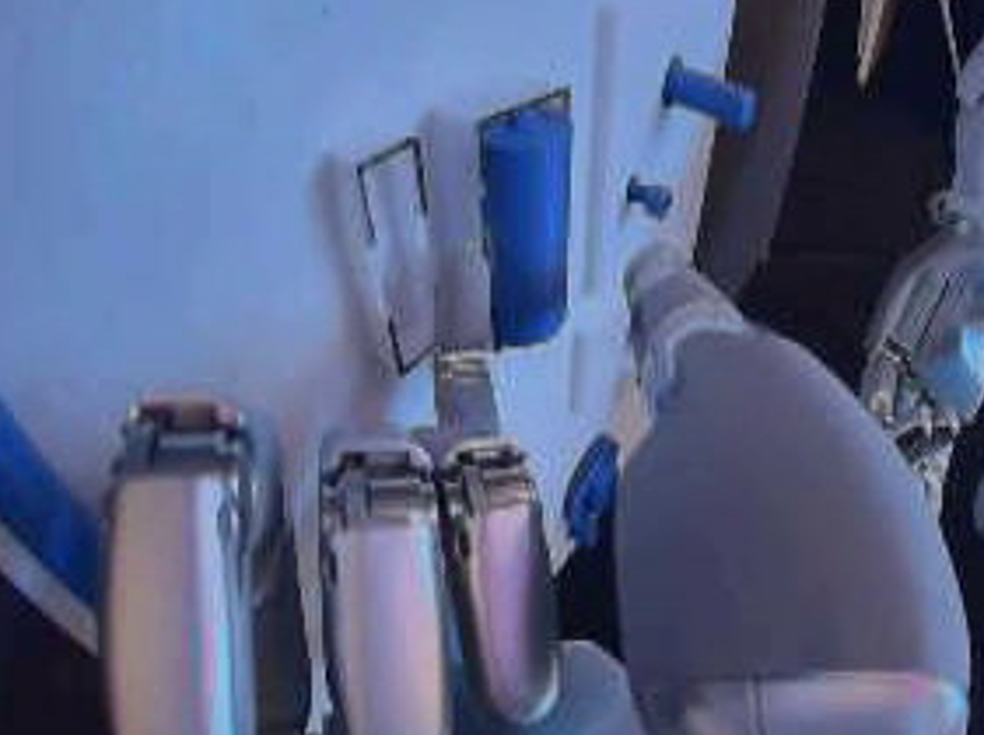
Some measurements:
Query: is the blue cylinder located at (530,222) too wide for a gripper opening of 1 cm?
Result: Yes.
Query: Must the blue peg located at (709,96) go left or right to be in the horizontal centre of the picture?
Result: Left.
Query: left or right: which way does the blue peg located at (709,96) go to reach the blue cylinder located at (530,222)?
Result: Left.
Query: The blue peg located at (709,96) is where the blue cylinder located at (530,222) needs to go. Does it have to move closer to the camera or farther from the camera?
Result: Farther.
